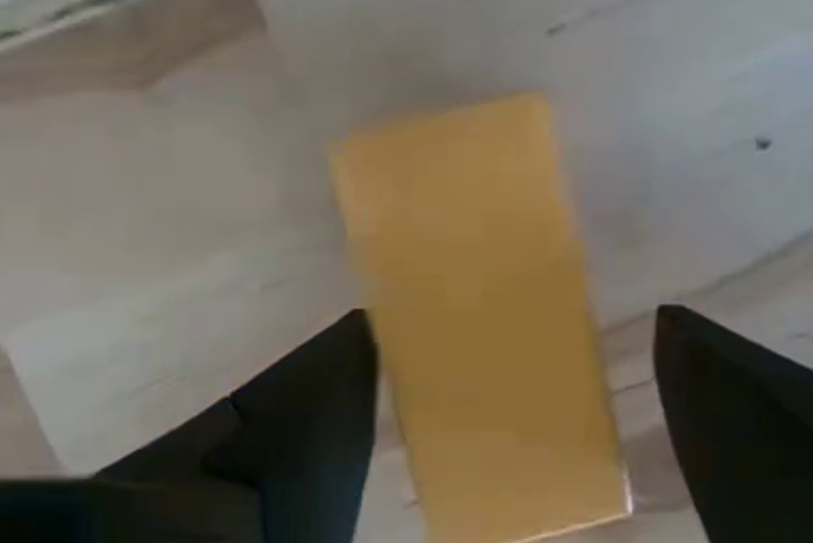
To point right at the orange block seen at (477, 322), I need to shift 8 mm left and 8 mm up.
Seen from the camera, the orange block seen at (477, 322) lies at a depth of 97 mm.
